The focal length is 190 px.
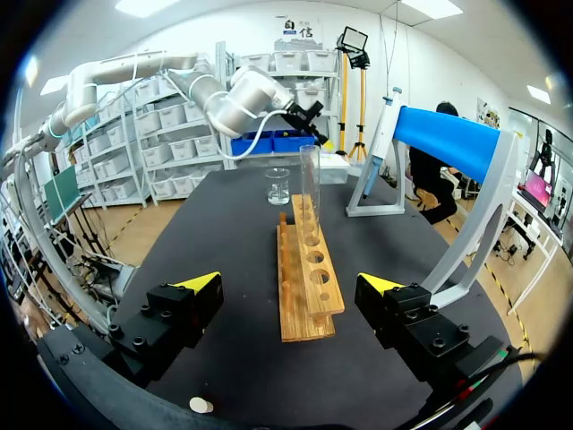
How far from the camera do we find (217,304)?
93 mm

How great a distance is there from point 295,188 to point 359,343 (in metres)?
0.471

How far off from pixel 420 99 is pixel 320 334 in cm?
316.5

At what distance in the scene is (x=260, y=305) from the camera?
25.1 centimetres

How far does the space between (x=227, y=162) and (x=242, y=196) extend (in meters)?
1.528

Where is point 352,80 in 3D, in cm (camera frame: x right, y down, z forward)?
(77.6, -162.2, 186.9)

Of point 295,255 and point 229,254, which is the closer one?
point 295,255

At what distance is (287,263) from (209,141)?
1928mm

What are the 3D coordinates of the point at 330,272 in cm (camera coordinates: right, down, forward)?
(4.5, 6.9, 19.8)

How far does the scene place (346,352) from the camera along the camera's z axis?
0.180 meters

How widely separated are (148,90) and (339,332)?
255.9cm

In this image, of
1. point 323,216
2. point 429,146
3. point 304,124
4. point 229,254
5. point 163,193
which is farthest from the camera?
point 163,193

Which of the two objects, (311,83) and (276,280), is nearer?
(276,280)

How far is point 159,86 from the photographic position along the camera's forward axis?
1.383 m

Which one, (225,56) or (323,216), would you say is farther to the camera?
(225,56)

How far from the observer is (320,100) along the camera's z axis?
1596mm

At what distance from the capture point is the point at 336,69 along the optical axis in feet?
4.814

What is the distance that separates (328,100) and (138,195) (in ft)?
9.369

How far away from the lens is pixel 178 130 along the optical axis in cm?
203.9

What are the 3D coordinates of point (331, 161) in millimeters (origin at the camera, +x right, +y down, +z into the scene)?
(138, -161, 608)

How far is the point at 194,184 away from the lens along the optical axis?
6.479 ft

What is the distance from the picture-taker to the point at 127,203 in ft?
6.744

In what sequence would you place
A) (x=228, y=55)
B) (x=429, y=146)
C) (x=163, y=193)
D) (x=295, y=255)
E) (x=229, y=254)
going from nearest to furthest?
(x=429, y=146)
(x=295, y=255)
(x=229, y=254)
(x=228, y=55)
(x=163, y=193)
